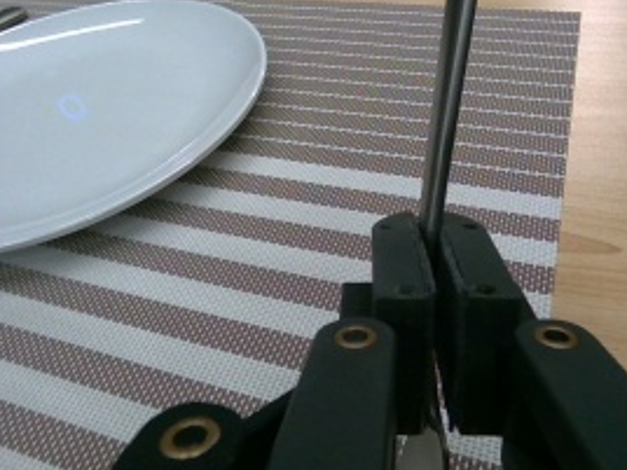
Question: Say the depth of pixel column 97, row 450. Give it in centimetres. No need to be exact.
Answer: 16

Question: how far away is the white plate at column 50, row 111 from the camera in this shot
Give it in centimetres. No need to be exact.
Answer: 29

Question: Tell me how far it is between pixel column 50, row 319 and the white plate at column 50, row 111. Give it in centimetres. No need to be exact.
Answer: 14

